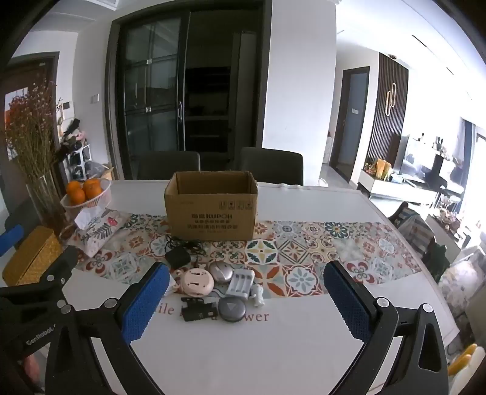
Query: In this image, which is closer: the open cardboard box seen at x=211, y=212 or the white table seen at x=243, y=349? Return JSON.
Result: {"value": "white table"}
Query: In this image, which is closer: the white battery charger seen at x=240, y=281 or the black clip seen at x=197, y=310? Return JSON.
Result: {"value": "black clip"}
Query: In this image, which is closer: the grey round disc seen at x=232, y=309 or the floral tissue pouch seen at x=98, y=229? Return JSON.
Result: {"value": "grey round disc"}
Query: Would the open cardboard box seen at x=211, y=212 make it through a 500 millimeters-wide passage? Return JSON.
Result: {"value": true}
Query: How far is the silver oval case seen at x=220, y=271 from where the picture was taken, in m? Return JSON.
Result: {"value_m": 0.397}
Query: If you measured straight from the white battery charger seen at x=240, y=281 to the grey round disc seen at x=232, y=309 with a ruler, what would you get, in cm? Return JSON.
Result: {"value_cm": 8.4}
